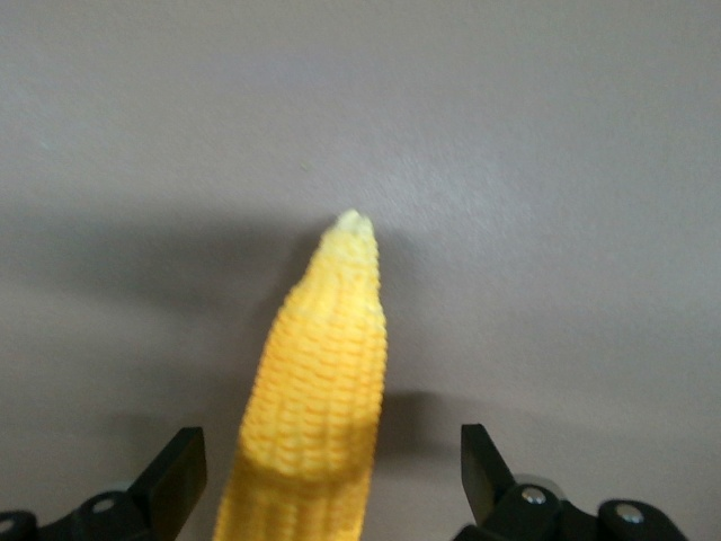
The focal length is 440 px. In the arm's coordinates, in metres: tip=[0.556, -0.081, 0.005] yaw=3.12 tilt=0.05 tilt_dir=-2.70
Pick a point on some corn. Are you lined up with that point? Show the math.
Corn: pixel (299, 484)
Where the gripper would land: (334, 431)
Error right in the picture: about -0.010 m
Error up in the picture: about 0.000 m
Picture right, in the arm's axes = (cos(yaw), sin(yaw)) = (cos(3.12), sin(3.12)) = (-1.000, 0.022)
Picture up, in the arm's axes = (-sin(yaw), cos(yaw)) = (-0.022, -1.000)
Move = error right * picture right + error up * picture up = -0.010 * (-1.000, 0.022) + 0.000 * (-0.022, -1.000) = (0.010, 0.000) m
New position = tip + move = (0.556, -0.081) + (0.010, 0.000) = (0.566, -0.081) m
Distance to move = sqrt(0.010^2 + 0.000^2) = 0.010 m
Lined up (within 0.02 m)? 0.010 < 0.02, so yes
